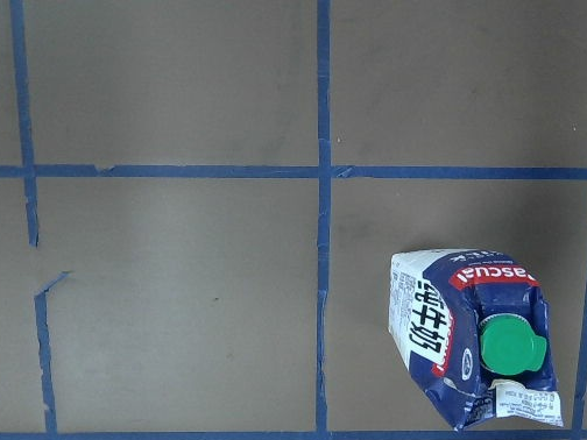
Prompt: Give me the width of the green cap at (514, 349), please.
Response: About 3 cm.

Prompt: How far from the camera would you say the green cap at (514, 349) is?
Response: About 29 cm.

